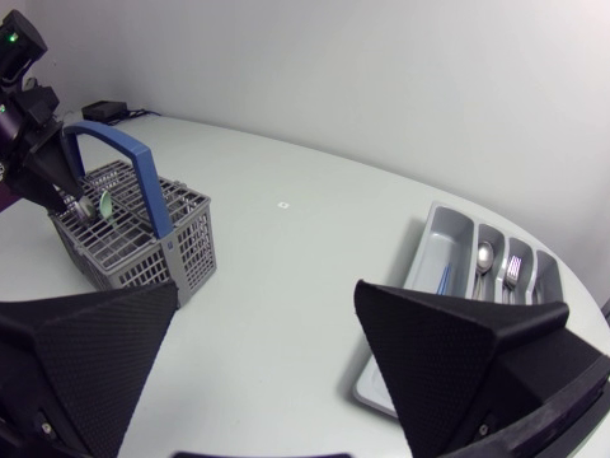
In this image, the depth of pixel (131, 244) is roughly 0.241 m.
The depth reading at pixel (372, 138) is 0.660 m.
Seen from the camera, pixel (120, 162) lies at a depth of 0.371 m.
